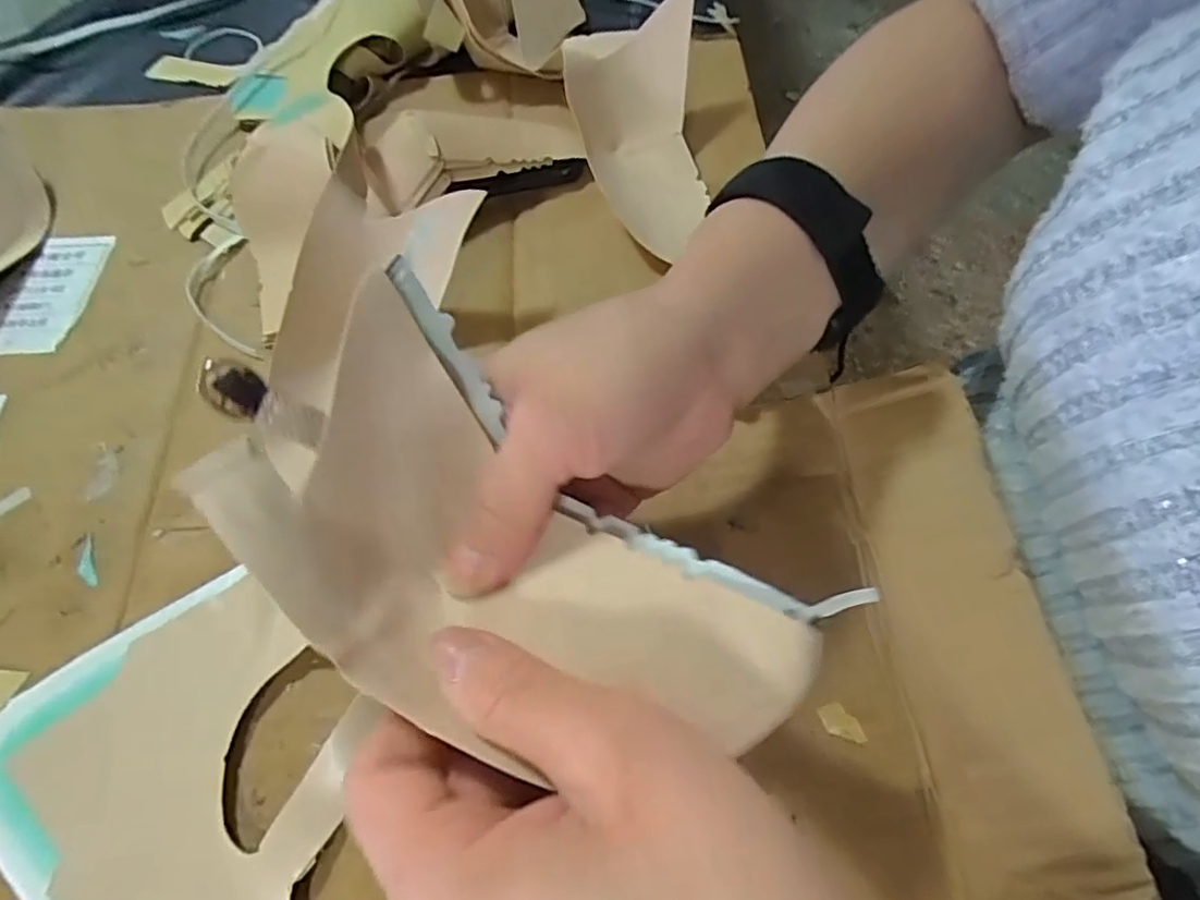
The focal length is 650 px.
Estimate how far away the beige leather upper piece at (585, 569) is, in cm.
16.4
